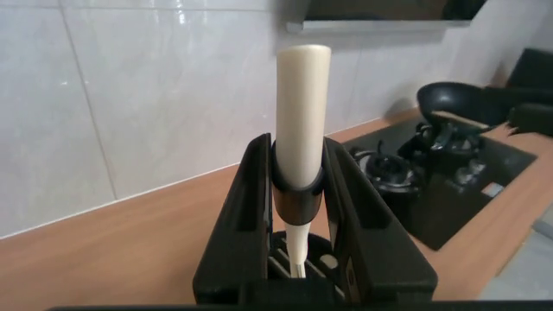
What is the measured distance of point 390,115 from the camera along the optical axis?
1223 mm

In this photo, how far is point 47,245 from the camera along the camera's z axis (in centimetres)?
51.4

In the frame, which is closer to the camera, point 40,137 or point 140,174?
point 40,137

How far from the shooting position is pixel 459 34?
1.199 meters

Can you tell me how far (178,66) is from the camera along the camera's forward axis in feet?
1.934

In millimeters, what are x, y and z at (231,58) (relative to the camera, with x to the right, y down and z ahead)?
(-103, -230, 653)

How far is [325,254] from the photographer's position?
0.310 meters

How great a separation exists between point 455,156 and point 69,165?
41.40 inches

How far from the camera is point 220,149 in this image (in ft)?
2.519

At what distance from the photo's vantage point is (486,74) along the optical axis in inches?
61.12

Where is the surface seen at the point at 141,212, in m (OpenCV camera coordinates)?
(-0.291, 0.120, 0.608)

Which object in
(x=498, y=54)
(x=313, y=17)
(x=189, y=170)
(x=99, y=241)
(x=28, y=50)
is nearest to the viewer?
(x=28, y=50)

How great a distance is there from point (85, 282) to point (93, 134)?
27.3 centimetres

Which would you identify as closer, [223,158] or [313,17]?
[313,17]

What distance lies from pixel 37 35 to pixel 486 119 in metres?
1.219

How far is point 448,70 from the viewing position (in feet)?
4.282

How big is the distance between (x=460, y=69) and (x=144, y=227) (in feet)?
5.043

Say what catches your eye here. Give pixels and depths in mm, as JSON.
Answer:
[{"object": "black frying pan", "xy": [458, 101], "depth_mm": 1045}]
